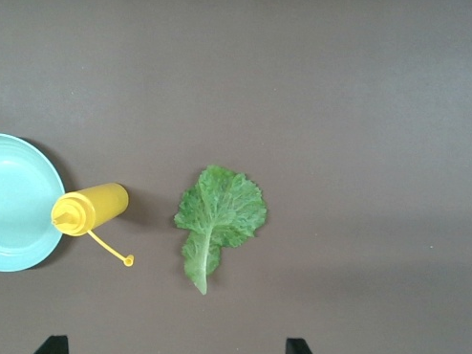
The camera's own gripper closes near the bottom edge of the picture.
### Exercise: find the lateral displacement from the fingertips to the yellow squeeze bottle. Measure in inches. No need to be exact. Don't use digits.
Left: four inches.

### Compute the distance between the fingertips and the green lettuce leaf. Measure in inches. No need to be exact. Don't use digits.
Fourteen inches.

### What distance along the pointing axis separates the jaws from the yellow squeeze bottle in inches? No need to be exact. Don't use digits.
Nine inches.

